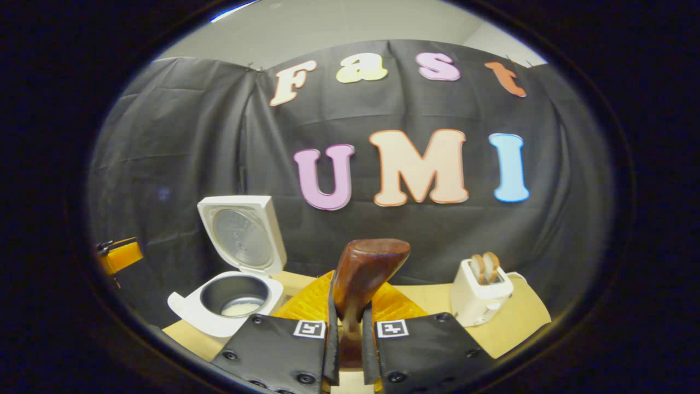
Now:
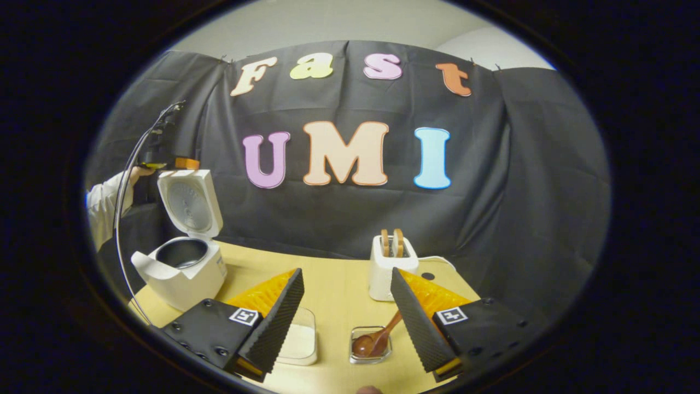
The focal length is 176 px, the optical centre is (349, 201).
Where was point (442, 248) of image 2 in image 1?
[516, 263]
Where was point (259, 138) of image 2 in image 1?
[314, 152]
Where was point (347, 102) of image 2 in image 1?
[413, 107]
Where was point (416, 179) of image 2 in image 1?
[497, 193]
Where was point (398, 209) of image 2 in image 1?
[479, 227]
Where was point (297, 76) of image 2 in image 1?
[346, 80]
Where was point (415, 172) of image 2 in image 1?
[495, 185]
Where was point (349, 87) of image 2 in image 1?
[411, 90]
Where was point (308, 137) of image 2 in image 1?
[376, 150]
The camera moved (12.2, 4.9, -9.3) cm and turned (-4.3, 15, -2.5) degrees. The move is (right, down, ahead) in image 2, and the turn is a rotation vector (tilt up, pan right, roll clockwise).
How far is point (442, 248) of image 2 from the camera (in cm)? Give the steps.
Match in image 1: (516, 263)
Lens distortion: too large to triangulate
Depth by eye ≈ 72.3 cm
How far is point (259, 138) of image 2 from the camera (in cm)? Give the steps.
Match in image 1: (314, 152)
Lens distortion: too large to triangulate
Depth by eye ≈ 70.0 cm
